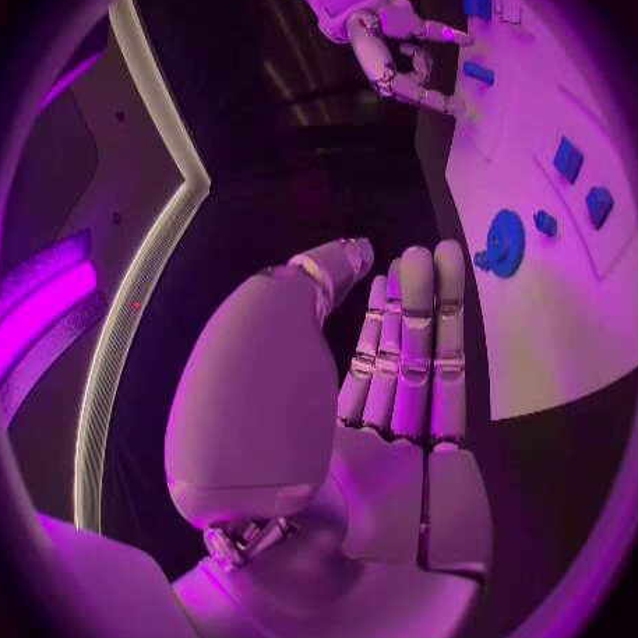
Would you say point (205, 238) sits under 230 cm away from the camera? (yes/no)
yes
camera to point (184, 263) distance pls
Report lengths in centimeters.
101.9
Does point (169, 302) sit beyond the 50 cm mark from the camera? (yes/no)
yes
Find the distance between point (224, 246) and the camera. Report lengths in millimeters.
978
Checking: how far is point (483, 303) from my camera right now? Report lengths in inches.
7.7
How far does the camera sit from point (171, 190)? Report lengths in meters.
1.042
